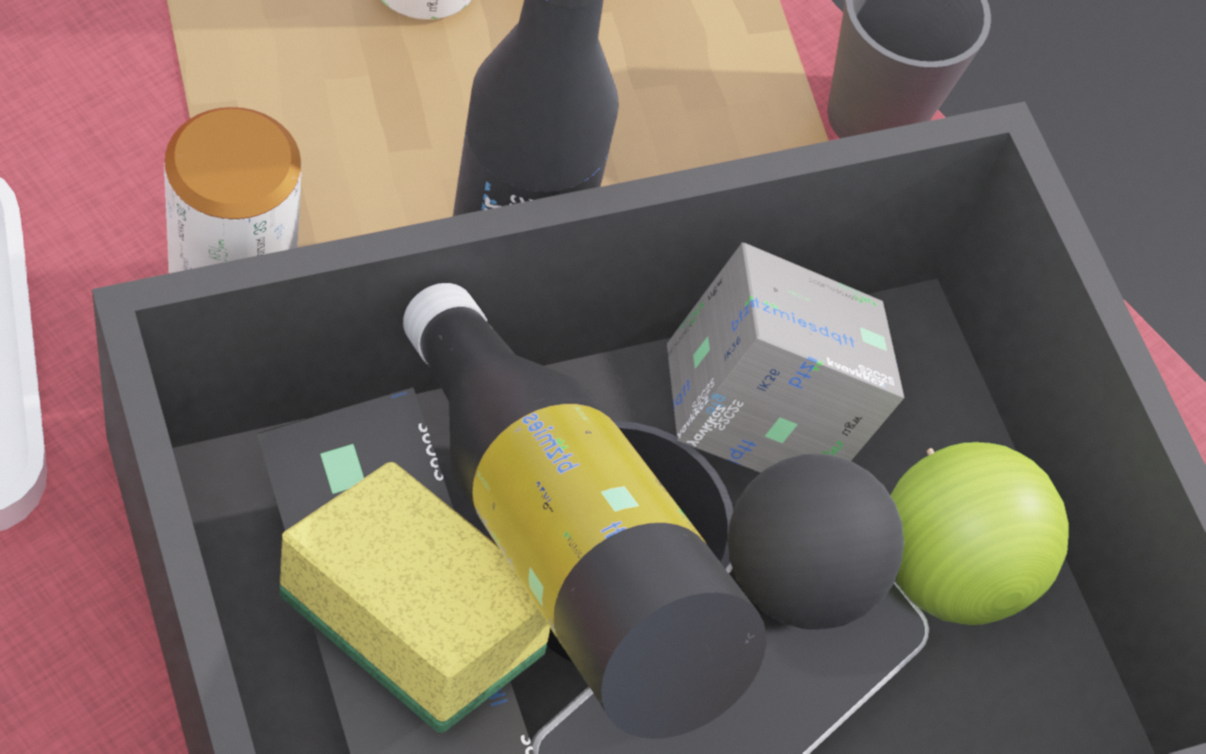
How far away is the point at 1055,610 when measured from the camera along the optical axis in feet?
3.30

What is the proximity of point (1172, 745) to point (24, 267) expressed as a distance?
52.7cm

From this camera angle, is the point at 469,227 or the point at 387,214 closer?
the point at 469,227

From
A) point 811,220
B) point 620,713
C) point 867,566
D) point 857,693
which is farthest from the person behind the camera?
point 811,220

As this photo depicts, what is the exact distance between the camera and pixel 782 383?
91.5 centimetres

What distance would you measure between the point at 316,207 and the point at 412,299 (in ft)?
0.44

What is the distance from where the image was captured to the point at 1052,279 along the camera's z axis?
97.5 centimetres

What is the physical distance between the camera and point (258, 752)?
3.034ft

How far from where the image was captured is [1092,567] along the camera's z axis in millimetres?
997

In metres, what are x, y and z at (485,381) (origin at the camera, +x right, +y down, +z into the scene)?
(-0.043, 0.002, 0.855)

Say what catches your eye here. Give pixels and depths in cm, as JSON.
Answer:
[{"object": "bottle", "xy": [588, 530], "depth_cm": 77.8}, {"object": "ball", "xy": [815, 541], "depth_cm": 85.0}]

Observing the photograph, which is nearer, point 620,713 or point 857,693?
point 620,713

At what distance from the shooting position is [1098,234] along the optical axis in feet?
7.22

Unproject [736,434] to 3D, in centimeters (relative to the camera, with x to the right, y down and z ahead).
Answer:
(5.4, 2.3, 93.2)

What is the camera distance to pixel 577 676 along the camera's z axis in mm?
960

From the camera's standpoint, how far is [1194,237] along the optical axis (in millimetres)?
2216

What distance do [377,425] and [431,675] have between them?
0.14 m

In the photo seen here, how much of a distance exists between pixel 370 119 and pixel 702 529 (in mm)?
276
